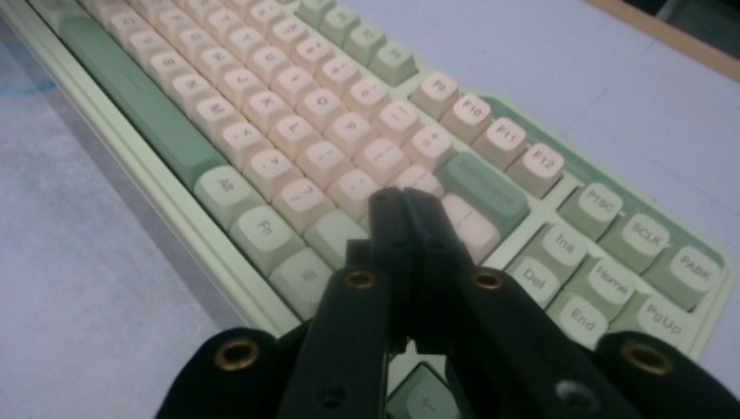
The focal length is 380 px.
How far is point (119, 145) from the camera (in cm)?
15.4
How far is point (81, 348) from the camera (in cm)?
12.8
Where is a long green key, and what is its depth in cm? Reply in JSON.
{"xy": [484, 185], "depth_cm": 14.9}
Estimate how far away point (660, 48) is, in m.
0.31
